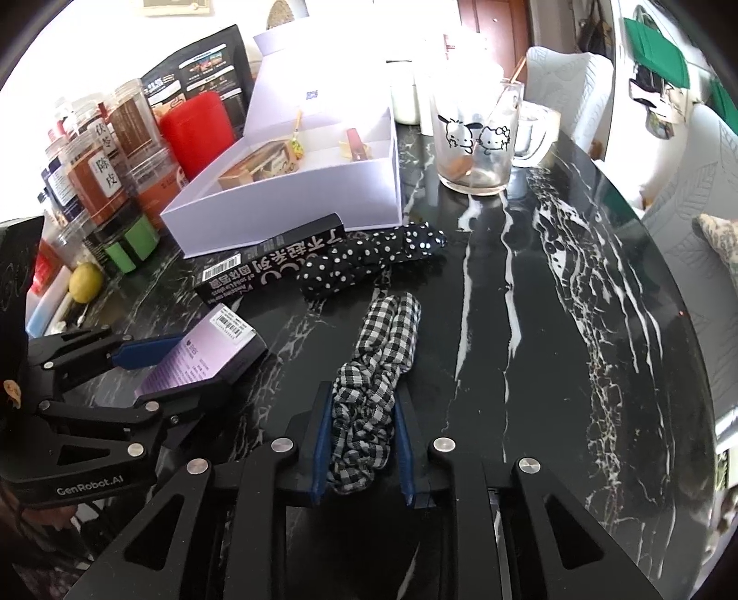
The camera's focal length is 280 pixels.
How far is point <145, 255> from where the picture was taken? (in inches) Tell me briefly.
Estimated at 10.7 in.
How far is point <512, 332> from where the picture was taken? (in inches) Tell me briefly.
Estimated at 5.6 in.
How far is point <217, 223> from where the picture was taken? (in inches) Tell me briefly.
Estimated at 8.6 in.
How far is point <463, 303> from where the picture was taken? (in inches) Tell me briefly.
Estimated at 6.3 in.
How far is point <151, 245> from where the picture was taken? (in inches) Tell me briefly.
Estimated at 10.8 in.
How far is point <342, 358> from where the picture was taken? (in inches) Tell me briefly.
Estimated at 6.0 in.
